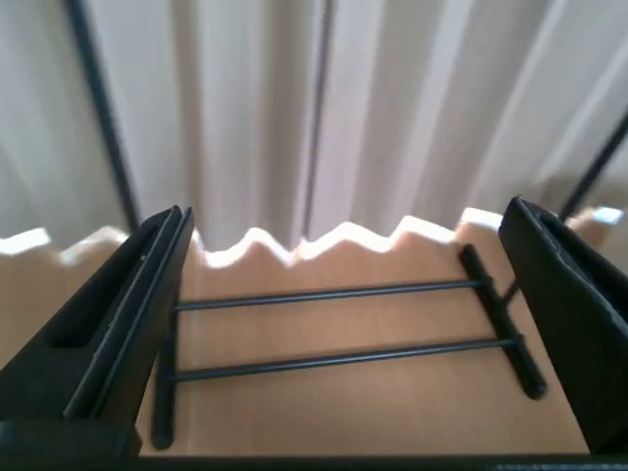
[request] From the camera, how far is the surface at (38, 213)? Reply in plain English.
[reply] The surface at (38, 213) appears at a camera distance of 960 millimetres.
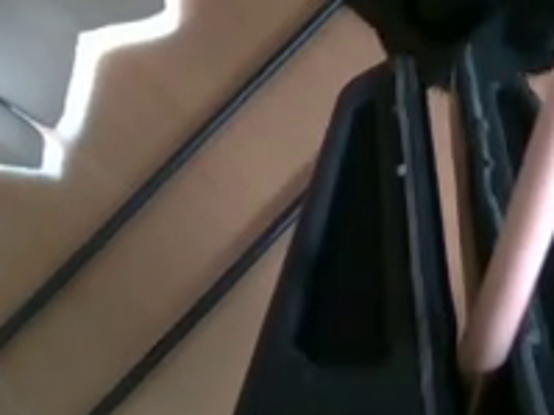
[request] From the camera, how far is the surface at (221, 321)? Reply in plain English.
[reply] The surface at (221, 321) appears at a camera distance of 1212 millimetres.
